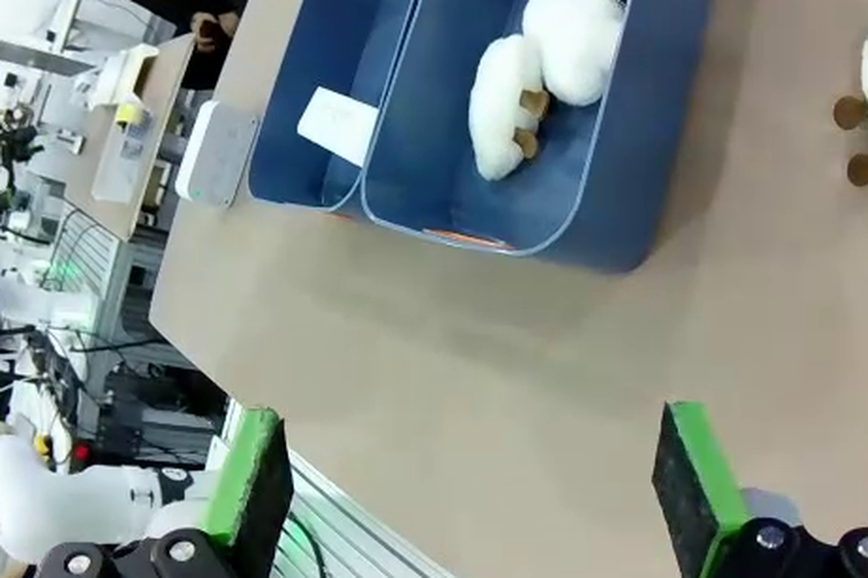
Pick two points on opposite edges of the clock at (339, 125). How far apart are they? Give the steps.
Physical size: about 4.7 cm
Opposite edges: (327, 150), (353, 99)
Apparent size = sqrt((353 - 327)^2 + (150 - 99)^2) = 57 px
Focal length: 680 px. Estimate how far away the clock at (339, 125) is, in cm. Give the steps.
Depth = focal length * physical size / apparent size = 680 * 4.7 / 57 = 56.1 cm
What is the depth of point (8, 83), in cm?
339.5
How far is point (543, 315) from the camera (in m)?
0.466
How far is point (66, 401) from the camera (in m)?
1.720
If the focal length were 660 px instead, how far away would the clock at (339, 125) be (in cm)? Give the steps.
Depth = focal length * physical size / apparent size = 660 * 4.7 / 57 = 54.4 cm
